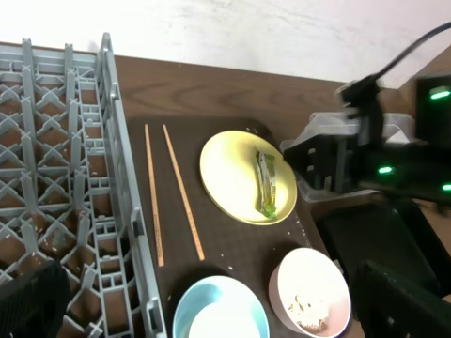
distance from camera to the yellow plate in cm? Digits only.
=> 54.7
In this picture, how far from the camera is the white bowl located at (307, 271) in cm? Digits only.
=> 46.0
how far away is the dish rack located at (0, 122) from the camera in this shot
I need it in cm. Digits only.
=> 41.5
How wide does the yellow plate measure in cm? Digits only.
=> 18.5
